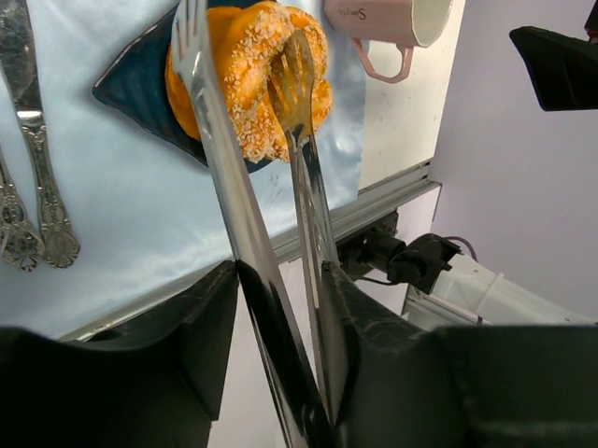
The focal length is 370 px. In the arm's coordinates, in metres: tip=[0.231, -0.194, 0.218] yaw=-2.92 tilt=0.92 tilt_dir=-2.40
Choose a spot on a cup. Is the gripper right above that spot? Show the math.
Cup: at (407, 23)
Going straight down, the gripper lands at: (81, 168)
Error right in the picture ≈ 0.260 m
Error up in the picture ≈ 0.096 m
Picture right, in the arm's axes = (cos(yaw), sin(yaw)) = (cos(-2.92), sin(-2.92)) = (-0.976, -0.220)
Picture up, in the arm's axes = (-sin(yaw), cos(yaw)) = (0.220, -0.976)
Move = error right × picture right + error up × picture up = 0.260 × (-0.976, -0.220) + 0.096 × (0.220, -0.976) = (-0.233, -0.151) m
New position = tip + move = (0.231, -0.194) + (-0.233, -0.151) = (-0.002, -0.345) m
Distance to move = √((-0.233)² + (-0.151)²) = 0.278 m
Lined up (within 0.02 m)? 0.278 ≥ 0.02, so no
